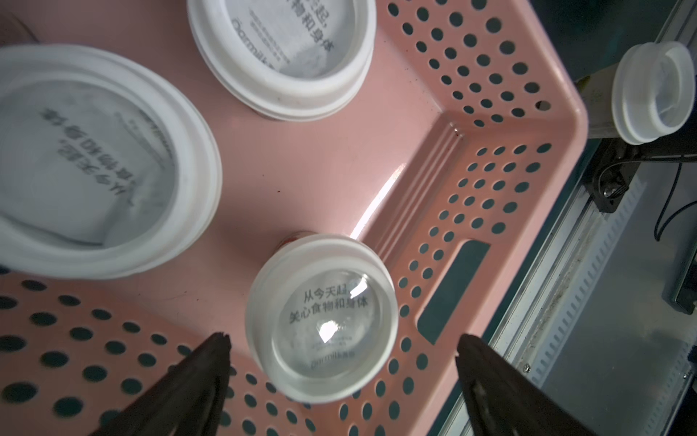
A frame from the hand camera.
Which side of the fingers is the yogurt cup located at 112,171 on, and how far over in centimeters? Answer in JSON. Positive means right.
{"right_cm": -7.8}
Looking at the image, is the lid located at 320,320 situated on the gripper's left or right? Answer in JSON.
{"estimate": "left"}
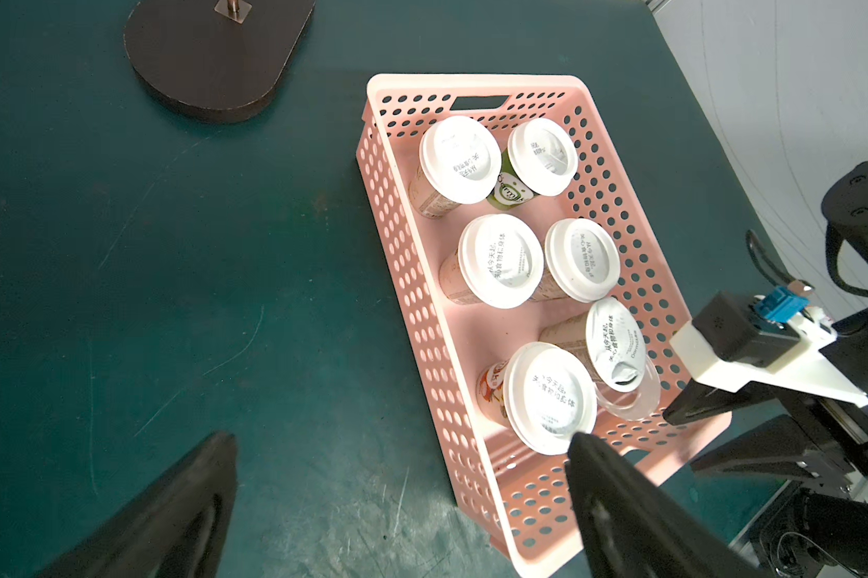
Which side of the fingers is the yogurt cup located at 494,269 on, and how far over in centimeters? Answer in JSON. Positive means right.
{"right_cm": 7.0}
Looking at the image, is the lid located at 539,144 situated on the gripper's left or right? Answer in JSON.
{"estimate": "right"}
